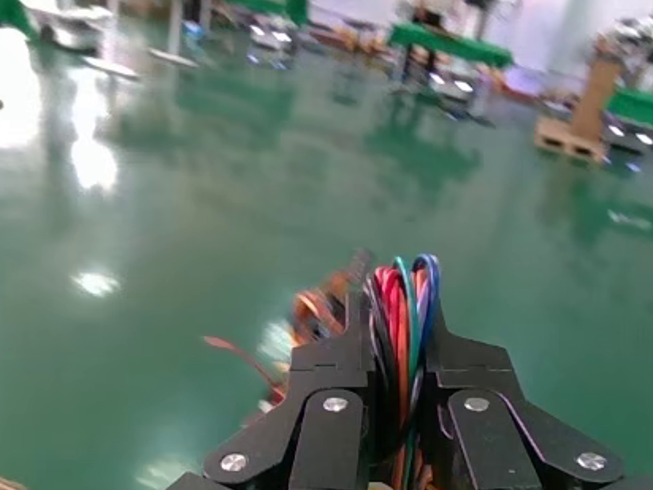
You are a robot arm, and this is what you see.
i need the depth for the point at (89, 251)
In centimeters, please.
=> 255.5 cm
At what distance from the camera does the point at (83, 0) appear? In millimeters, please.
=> 5259 mm
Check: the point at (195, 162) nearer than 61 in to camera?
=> No
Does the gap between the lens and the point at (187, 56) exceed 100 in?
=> Yes
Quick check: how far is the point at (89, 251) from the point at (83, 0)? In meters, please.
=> 3.372 m
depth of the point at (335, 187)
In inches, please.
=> 144.9 in
